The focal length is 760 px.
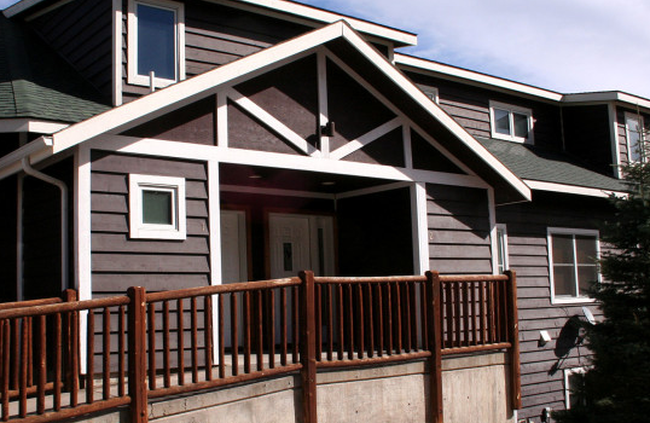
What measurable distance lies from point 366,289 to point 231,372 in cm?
255

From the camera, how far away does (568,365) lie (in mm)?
13926

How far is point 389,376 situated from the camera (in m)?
8.28

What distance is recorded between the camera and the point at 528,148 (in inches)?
633

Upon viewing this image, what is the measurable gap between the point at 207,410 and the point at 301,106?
3998mm

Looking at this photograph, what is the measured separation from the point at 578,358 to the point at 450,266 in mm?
5207

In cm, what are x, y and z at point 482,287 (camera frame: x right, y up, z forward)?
(197, -95, 957)

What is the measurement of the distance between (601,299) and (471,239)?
101 inches

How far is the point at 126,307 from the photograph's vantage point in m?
6.99

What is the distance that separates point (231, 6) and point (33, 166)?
13.8ft

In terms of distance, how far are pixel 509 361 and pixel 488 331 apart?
1.70 feet

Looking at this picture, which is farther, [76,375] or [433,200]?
[433,200]

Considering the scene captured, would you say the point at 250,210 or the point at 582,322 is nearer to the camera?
the point at 250,210

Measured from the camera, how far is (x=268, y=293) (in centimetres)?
737

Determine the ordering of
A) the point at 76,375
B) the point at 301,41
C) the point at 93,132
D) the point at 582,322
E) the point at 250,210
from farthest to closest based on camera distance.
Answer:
the point at 582,322
the point at 250,210
the point at 301,41
the point at 93,132
the point at 76,375

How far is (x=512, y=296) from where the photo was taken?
32.0 feet

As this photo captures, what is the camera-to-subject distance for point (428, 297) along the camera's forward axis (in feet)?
29.2

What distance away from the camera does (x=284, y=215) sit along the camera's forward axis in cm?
1118

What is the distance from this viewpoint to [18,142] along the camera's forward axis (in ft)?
27.7

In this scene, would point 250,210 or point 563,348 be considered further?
point 563,348

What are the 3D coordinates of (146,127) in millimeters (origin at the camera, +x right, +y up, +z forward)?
(-1819, 857, 7707)

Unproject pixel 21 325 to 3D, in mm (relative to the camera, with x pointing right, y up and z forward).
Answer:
(-2331, -875, 5717)

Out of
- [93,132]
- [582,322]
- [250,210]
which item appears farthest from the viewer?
[582,322]
